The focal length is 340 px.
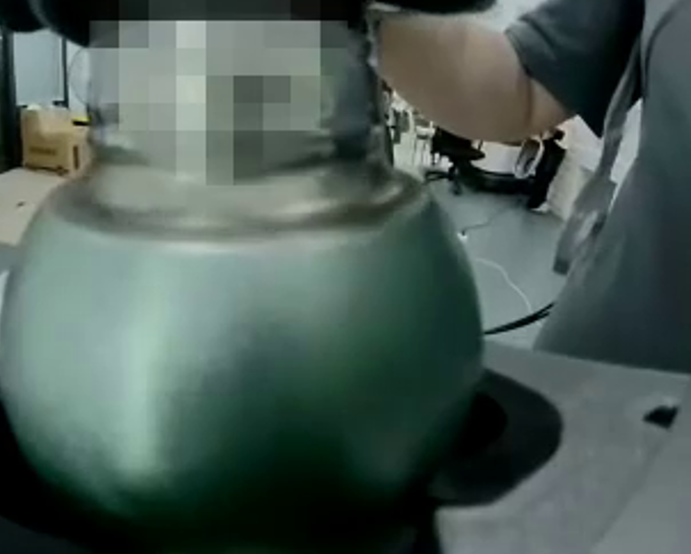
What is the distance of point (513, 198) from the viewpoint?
4321 millimetres

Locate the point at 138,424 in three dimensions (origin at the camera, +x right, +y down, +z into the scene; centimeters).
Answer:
(-4.2, 3.5, 6.9)

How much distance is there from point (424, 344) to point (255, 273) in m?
0.045

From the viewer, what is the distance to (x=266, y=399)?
0.246ft

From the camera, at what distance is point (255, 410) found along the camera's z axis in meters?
0.075

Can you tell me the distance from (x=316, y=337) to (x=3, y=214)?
3258mm

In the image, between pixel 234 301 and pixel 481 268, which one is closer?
pixel 234 301

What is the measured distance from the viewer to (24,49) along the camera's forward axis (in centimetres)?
216.5

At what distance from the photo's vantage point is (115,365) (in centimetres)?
6.6

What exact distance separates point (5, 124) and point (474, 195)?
5.523m

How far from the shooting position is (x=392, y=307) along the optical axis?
8.5cm

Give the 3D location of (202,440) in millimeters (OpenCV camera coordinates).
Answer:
(-28, 37, 72)

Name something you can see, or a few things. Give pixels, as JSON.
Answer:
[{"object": "green cup", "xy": [241, 369]}]

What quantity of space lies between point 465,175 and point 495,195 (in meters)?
0.472

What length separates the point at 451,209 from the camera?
3.705 meters

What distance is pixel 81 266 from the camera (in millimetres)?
65

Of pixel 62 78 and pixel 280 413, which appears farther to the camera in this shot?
pixel 62 78

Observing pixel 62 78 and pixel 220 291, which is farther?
pixel 62 78
